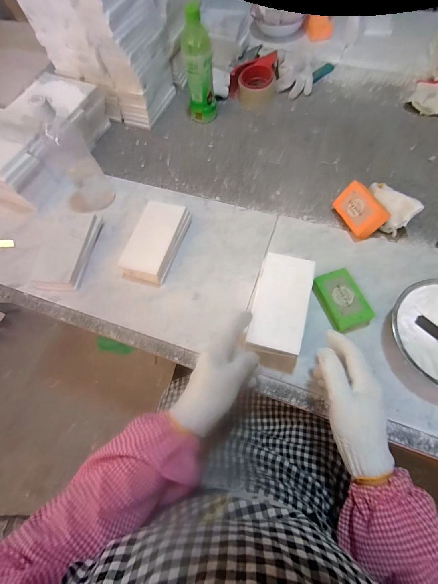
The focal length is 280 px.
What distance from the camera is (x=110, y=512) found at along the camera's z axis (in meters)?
0.285

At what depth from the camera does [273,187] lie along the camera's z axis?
0.588 meters

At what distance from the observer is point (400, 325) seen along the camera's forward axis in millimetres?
397

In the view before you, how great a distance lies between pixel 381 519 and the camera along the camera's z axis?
0.267 metres

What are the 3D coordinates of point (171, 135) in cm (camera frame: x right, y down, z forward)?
(-11.7, -39.2, 68.5)

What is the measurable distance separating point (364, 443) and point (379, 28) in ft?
3.693

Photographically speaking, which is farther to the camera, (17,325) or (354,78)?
(17,325)

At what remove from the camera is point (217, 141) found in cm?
66.5

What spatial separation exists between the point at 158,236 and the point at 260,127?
41.5cm

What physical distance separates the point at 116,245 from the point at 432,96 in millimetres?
817

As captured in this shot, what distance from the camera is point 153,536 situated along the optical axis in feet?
0.707

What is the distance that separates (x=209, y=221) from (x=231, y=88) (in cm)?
43.3

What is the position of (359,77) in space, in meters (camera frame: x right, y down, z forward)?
(0.385, -0.589, 0.730)

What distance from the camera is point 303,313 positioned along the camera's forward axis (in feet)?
1.289

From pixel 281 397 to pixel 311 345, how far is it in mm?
94

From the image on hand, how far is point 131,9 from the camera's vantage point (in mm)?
562

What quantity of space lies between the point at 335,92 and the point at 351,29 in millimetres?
241

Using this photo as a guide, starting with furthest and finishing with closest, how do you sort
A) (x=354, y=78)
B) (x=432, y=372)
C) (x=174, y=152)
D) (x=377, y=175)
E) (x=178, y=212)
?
(x=354, y=78) > (x=174, y=152) > (x=377, y=175) > (x=178, y=212) > (x=432, y=372)

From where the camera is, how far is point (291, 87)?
0.702m

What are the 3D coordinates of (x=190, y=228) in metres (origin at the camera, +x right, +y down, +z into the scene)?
(-0.056, -0.126, 0.545)

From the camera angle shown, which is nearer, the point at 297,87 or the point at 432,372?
the point at 432,372

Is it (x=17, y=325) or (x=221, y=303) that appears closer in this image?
(x=221, y=303)

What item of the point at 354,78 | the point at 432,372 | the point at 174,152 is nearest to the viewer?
the point at 432,372
